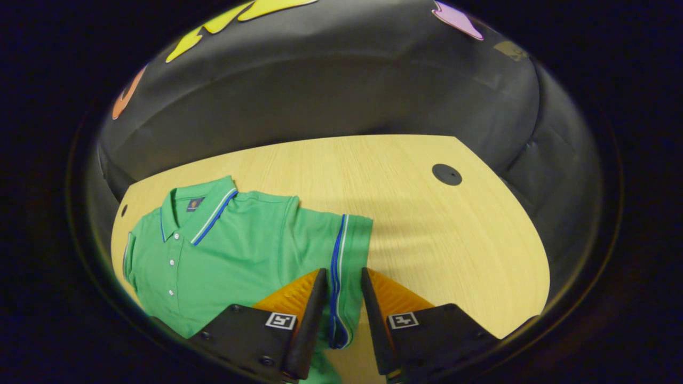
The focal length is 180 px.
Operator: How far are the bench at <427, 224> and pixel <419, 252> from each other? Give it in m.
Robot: 0.041 meters
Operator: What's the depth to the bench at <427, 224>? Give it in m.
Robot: 0.178 meters
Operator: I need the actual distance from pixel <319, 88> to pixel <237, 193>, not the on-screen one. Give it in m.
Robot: 0.236 meters
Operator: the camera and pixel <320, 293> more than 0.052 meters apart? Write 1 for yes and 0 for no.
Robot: 1
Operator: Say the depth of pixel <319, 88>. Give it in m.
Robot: 0.238 meters
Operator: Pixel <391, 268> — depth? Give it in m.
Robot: 0.144 meters
